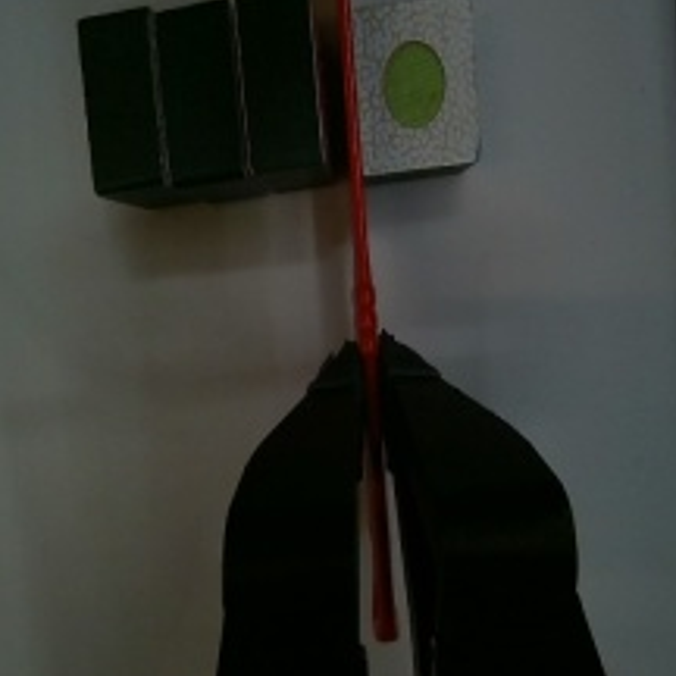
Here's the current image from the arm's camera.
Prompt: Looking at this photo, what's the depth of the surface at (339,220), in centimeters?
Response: 17 centimeters

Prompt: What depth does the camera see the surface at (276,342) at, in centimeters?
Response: 18 centimeters

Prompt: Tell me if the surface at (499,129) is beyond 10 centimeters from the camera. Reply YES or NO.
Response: YES

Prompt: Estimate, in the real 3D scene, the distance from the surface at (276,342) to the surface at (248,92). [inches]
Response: 3 inches

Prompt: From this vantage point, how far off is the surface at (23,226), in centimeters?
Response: 18 centimeters

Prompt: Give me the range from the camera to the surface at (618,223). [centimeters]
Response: 17 centimeters

